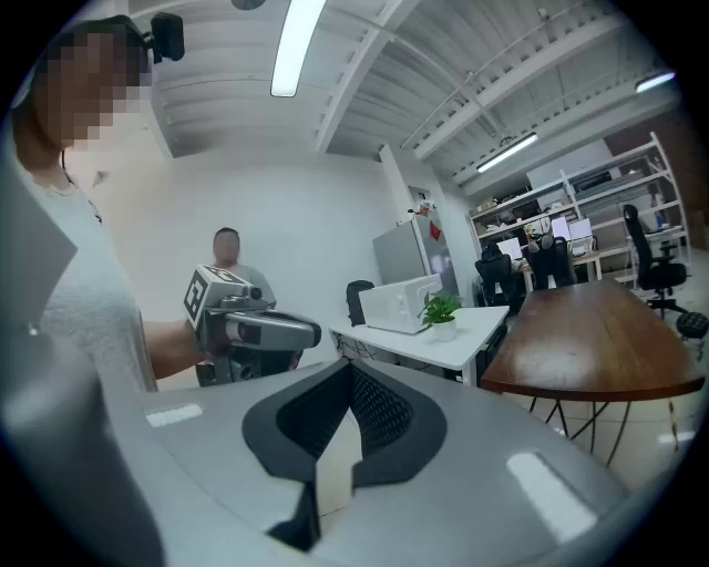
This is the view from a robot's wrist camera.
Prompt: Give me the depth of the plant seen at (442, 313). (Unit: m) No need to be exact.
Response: 0.6 m

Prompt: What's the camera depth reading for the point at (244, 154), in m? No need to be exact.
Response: 1.3 m

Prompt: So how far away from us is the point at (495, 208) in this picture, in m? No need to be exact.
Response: 2.4 m

